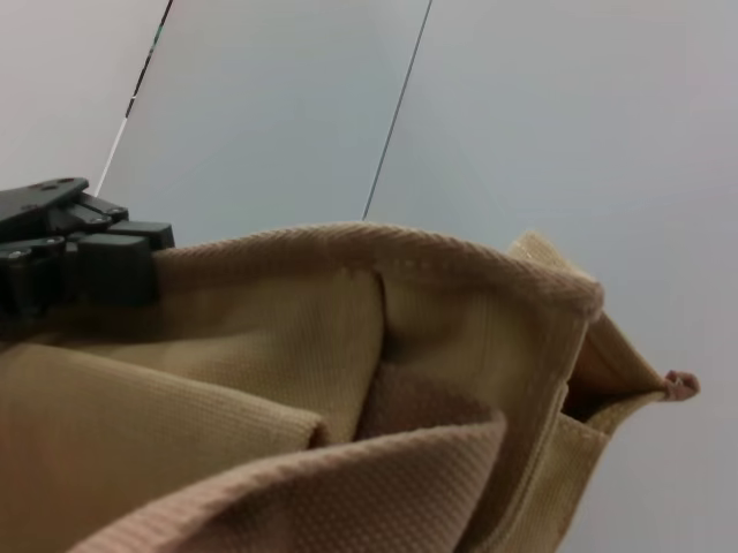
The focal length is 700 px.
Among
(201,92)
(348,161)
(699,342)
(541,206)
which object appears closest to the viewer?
(699,342)

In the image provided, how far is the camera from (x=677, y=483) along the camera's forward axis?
1.649ft

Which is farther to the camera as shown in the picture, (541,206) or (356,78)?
(356,78)

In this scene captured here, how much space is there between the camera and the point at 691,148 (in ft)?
1.877

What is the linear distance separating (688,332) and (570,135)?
20.4 cm

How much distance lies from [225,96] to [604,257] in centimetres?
51.5

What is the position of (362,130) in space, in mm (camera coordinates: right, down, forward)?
(-15, -157, 744)

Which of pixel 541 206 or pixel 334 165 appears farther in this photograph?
pixel 334 165

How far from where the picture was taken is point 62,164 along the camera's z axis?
0.867m

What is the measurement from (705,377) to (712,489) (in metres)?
0.079

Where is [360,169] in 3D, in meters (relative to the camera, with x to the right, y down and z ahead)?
(-0.017, -0.113, 0.730)

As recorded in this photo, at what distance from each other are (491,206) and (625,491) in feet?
0.877

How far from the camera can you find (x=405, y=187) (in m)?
0.697

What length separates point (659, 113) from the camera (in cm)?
59.4

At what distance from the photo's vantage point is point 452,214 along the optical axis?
662 mm

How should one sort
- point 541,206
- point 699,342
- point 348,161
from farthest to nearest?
point 348,161 → point 541,206 → point 699,342

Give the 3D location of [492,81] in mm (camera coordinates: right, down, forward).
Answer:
(113, -192, 685)

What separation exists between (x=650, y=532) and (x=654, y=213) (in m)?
0.246

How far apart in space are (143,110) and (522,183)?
549mm

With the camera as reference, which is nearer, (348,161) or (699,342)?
(699,342)

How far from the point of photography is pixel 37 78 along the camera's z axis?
2.702 ft

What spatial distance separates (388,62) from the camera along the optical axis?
0.755m

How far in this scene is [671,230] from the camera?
1.837ft
